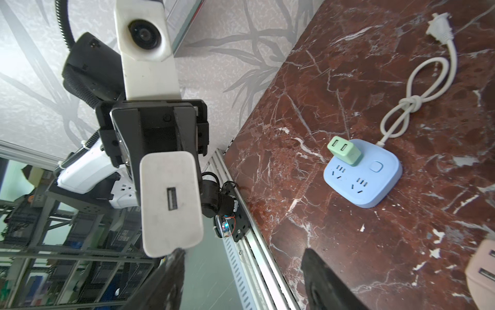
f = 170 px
- the green adapter width estimate: 3.1 cm
- the green adapter at x=344, y=150 / the blue strip at x=375, y=185 distance: 6.9 cm
- the green adapter/the plug farther from lens: the green adapter
